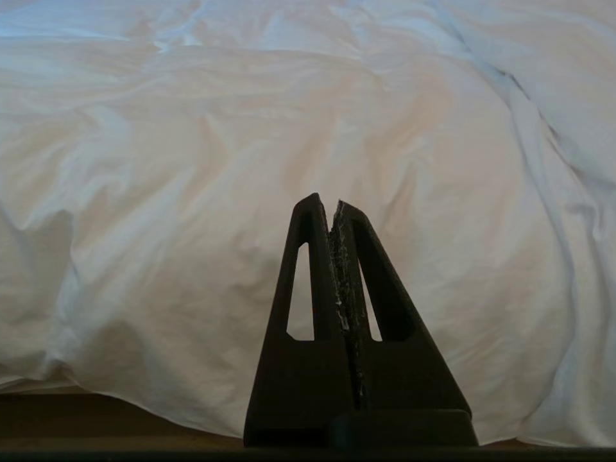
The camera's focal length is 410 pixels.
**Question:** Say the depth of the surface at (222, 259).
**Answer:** about 13.3in

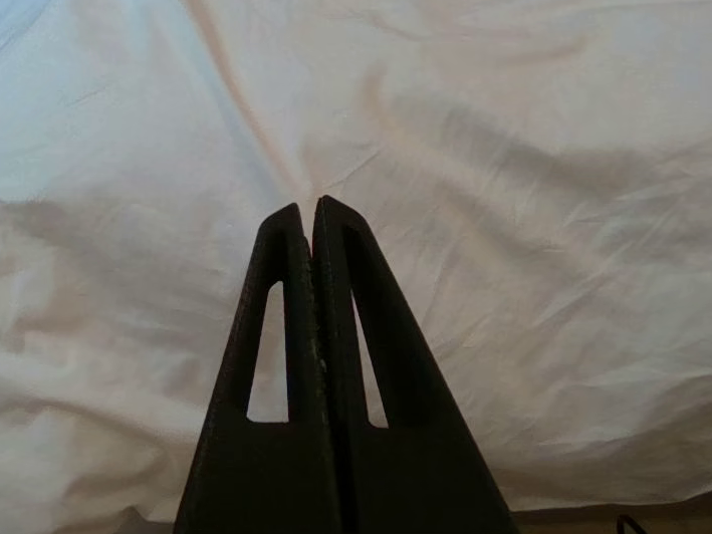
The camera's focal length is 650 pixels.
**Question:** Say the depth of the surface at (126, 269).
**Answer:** about 13.7in

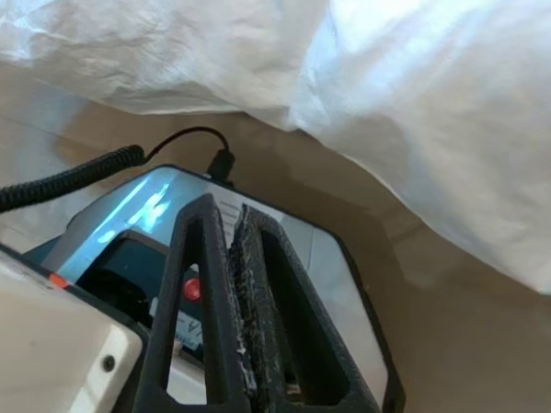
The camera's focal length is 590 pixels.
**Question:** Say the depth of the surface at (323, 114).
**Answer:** about 15.6in

